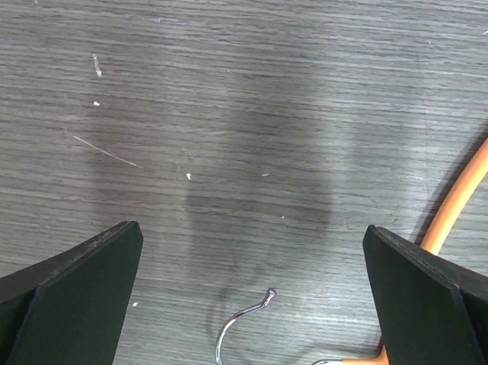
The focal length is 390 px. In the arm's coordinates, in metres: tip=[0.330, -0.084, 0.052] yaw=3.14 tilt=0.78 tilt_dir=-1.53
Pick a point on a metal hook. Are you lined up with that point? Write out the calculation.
Metal hook: pixel (328, 362)
Spot straight below the gripper: (254, 218)
Error right in the image ≈ 0.036 m
Error up in the image ≈ -0.070 m
Image right, in the arm's axes = (cos(yaw), sin(yaw)) = (cos(3.14), sin(3.14)) = (-1.000, 0.002)
Image up, in the arm's axes = (-sin(yaw), cos(yaw)) = (-0.002, -1.000)
Move = error right · image right + error up · image up = 0.036 · (-1.000, 0.002) + (-0.070) · (-0.002, -1.000) = (-0.036, 0.070) m
Target = tip + move = (0.330, -0.084) + (-0.036, 0.070) = (0.294, -0.014) m
Distance to move = √((-0.036)² + 0.070²) = 0.079 m
Lined up (within 0.02 m)? 0.079 ≥ 0.02, so no
